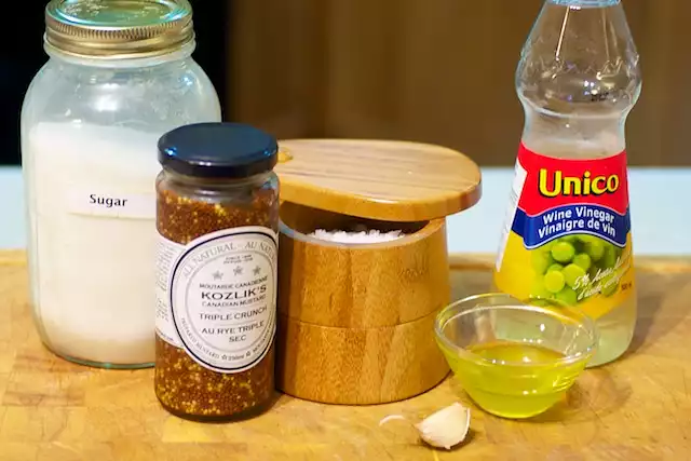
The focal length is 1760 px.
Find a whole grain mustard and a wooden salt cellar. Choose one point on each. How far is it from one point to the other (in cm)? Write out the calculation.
Whole grain mustard: at (217, 272), depth ≈ 78.9 cm
Wooden salt cellar: at (368, 282), depth ≈ 82.6 cm
Offset in the image plane ≈ 6.8 cm
Depth offset = 82.6 − 78.9 = 3.7 cm
Straight-line distance = √(offset in the image plane² + depth offset²) = √(6.8² + 3.7²) = 7.7 cm
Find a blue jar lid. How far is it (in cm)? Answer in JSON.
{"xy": [218, 150], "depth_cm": 78.3}
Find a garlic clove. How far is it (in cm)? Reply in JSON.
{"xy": [446, 426], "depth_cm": 80.9}
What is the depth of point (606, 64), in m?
0.876
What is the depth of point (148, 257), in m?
0.844
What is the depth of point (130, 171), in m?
0.827
